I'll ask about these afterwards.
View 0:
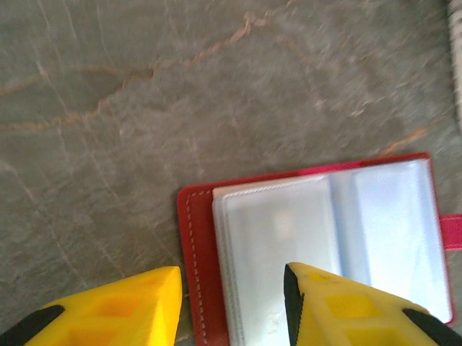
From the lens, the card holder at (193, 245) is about 10.8 centimeters away.
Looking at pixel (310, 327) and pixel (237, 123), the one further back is pixel (237, 123).
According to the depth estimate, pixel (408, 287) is 14.9 centimeters from the camera.
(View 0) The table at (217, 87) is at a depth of 12.2 centimeters.
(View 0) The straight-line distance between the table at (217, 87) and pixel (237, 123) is 1.8 centimeters.
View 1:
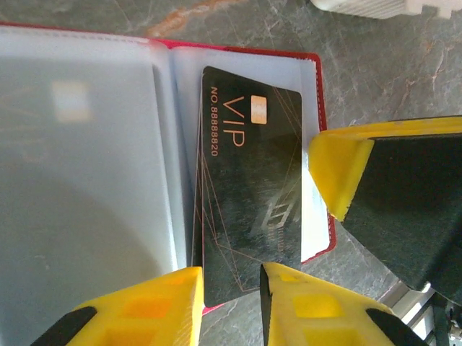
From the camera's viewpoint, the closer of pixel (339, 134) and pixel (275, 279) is pixel (275, 279).
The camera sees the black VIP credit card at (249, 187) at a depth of 11.2 centimeters.
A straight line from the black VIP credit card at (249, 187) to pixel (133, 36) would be 6.8 centimeters long.
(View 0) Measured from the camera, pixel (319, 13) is 15.2 centimeters away.
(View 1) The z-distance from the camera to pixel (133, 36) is 9.6 centimeters.
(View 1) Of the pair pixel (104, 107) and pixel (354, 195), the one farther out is pixel (354, 195).
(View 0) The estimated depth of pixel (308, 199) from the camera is 12.4 centimeters.
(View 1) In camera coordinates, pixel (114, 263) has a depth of 8.7 centimeters.
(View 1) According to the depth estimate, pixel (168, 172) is 9.6 centimeters from the camera.
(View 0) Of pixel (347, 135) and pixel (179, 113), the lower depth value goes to pixel (179, 113).
